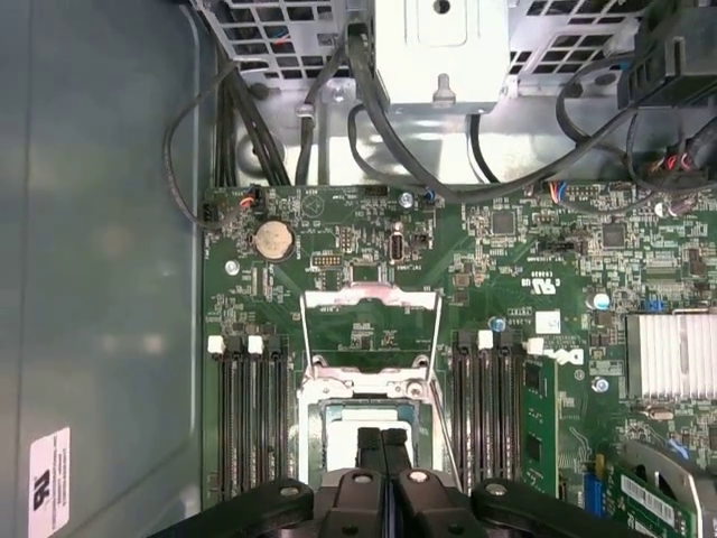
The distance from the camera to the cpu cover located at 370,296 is 23.4 centimetres.
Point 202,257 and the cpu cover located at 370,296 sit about 9.5 centimetres from each other.
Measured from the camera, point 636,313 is 23.1 centimetres away.
